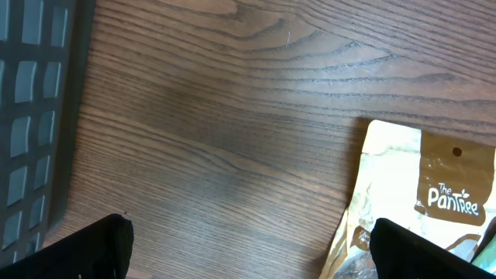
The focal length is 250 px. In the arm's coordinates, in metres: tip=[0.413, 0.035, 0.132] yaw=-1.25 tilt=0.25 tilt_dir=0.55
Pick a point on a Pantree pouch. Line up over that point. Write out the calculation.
Pantree pouch: pixel (426, 177)
Spot straight below the gripper: (257, 144)
Offset right in the picture ≈ 0.134 m
Offset up in the picture ≈ -0.016 m
Picture right, in the arm's axes = (cos(yaw), sin(yaw)) = (cos(-1.25), sin(-1.25)) = (0.315, -0.949)
Picture up, in the arm's axes = (-sin(yaw), cos(yaw)) = (0.949, 0.315)
Move = offset right × picture right + offset up × picture up = 0.134 × (0.315, -0.949) + (-0.016) × (0.949, 0.315) = (0.027, -0.132) m
Goal = tip + move = (0.413, 0.035) + (0.027, -0.132) = (0.440, -0.097) m
Length of the move = √(0.027² + (-0.132)²) = 0.135 m
Lined up before moving (within 0.02 m)? 0.135 ≥ 0.02, so no
